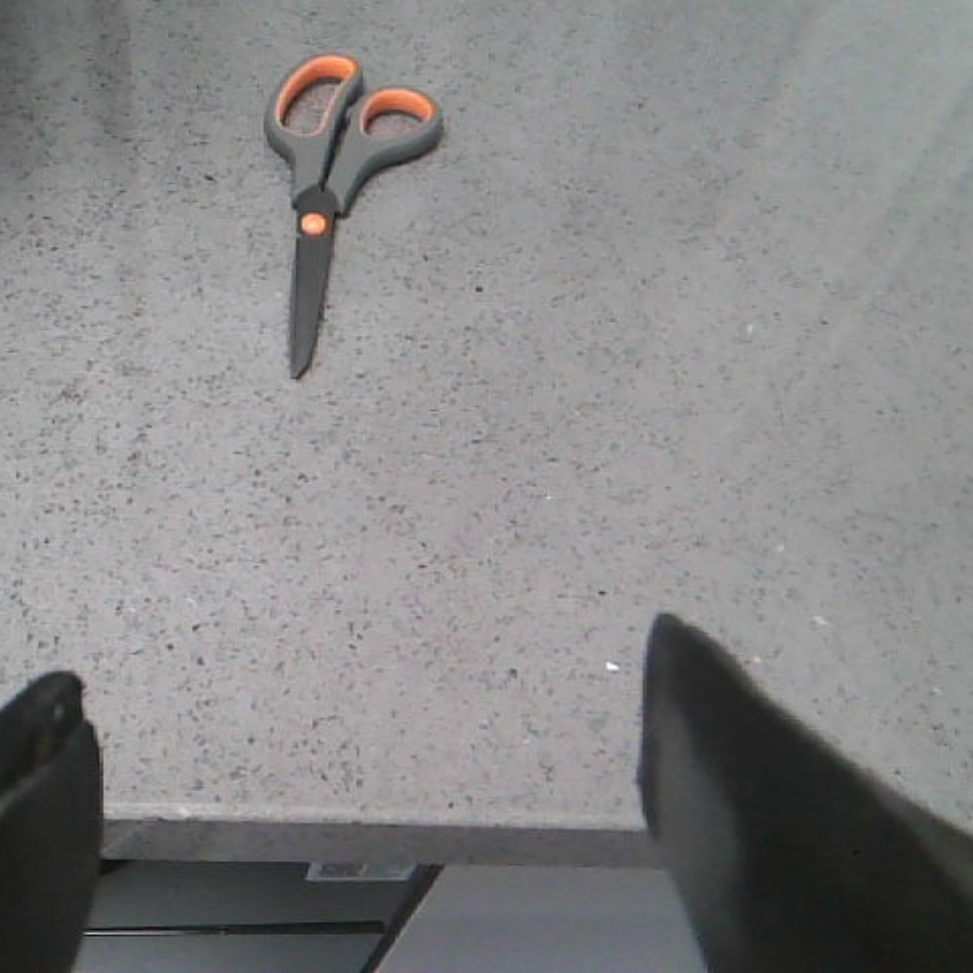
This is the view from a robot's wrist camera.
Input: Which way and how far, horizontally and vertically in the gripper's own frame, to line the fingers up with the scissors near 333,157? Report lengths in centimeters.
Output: It's 1.6 centimeters left and 4.2 centimeters up.
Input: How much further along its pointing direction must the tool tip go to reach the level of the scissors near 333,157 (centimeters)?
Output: About 36.6 centimeters along the axis.
